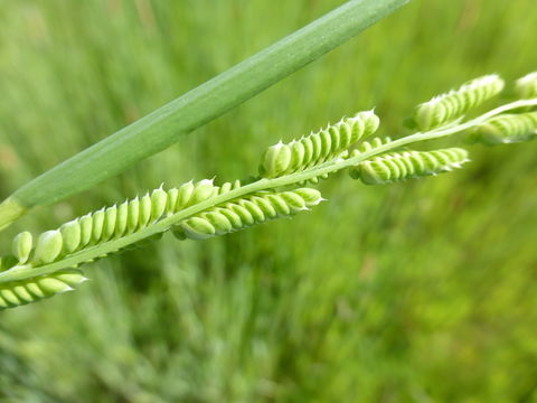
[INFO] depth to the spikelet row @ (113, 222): 81 mm
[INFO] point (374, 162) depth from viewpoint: 86 mm
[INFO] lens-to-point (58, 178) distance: 79 mm
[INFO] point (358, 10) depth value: 82 mm
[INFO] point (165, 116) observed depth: 79 mm
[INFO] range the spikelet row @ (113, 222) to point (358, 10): 32 mm
